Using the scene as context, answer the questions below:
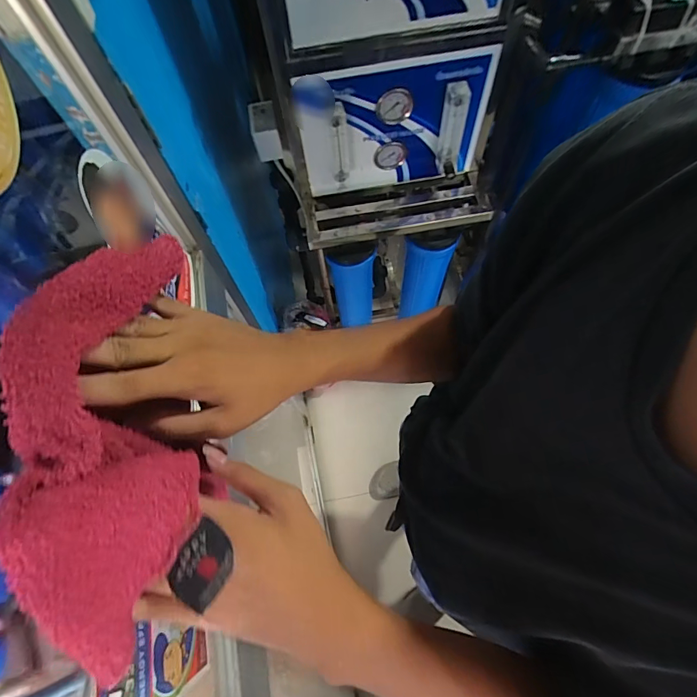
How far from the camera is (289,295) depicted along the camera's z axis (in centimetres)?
152.3

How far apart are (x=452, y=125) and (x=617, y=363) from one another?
68.5 centimetres

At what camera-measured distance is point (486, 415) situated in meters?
0.324

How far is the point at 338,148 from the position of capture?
2.573ft

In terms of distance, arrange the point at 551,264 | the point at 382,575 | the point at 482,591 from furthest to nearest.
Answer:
1. the point at 382,575
2. the point at 482,591
3. the point at 551,264

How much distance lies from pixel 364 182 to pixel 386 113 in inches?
6.43

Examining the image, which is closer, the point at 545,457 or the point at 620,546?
the point at 620,546

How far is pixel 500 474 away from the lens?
0.307 m

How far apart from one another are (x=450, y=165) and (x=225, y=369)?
742 millimetres

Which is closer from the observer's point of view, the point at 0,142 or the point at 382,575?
the point at 0,142

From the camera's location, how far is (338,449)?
1348mm

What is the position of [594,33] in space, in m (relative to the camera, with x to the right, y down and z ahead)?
(0.372, -0.475, 0.628)

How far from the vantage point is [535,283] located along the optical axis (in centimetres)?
26.9

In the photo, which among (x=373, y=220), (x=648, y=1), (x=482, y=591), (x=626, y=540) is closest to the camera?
(x=626, y=540)

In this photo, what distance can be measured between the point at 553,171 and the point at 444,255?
72.8 centimetres

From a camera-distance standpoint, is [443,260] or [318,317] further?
[318,317]

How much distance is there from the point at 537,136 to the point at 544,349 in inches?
34.88

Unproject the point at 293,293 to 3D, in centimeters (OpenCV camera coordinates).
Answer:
(-20.5, -20.3, 154.4)

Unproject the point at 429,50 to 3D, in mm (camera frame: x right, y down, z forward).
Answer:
(129, -473, 663)

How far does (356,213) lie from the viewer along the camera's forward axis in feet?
2.981

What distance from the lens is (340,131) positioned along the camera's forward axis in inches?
29.18

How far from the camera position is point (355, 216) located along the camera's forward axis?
90.8 centimetres

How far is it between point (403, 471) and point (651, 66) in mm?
722
